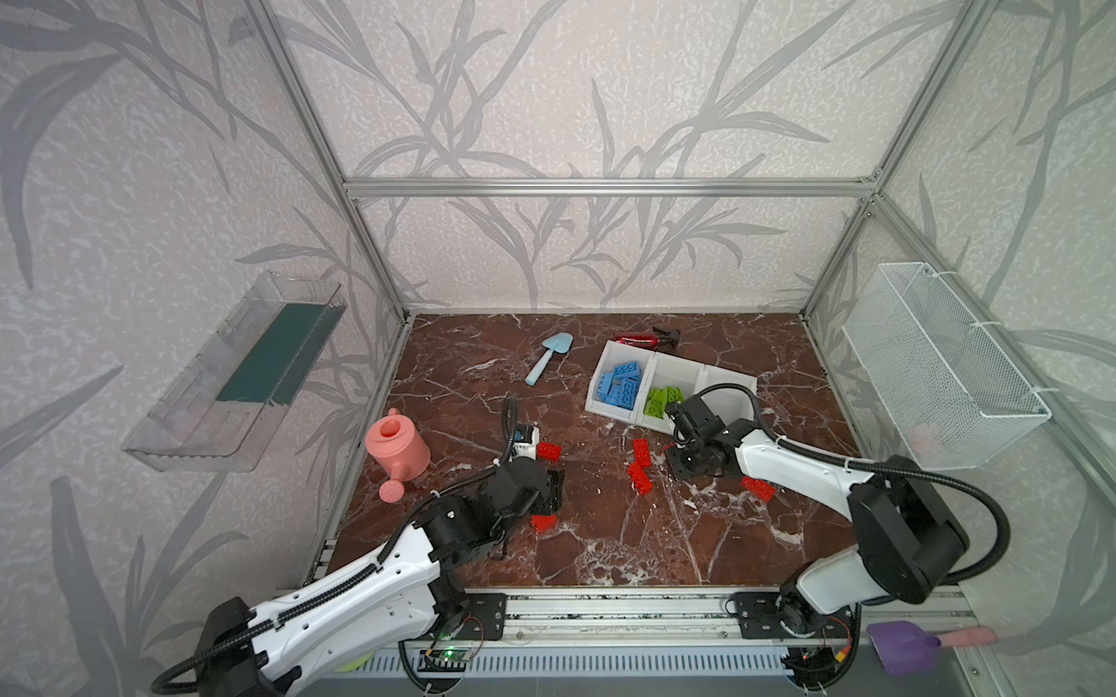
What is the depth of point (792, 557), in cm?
81.9
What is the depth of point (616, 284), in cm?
120.7
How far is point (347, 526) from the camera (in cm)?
85.8
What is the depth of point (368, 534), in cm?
84.3
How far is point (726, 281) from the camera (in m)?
1.205
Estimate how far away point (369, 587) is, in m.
0.471
